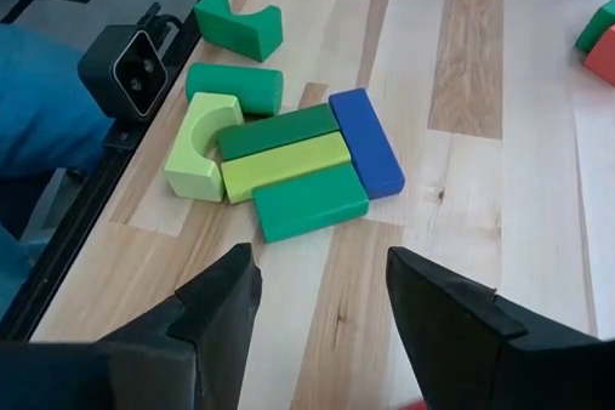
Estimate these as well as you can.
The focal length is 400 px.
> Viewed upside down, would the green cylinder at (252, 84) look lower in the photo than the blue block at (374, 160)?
Yes
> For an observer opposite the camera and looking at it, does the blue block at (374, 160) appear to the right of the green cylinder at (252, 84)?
No
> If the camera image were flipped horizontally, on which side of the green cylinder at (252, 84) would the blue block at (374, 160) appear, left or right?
Left
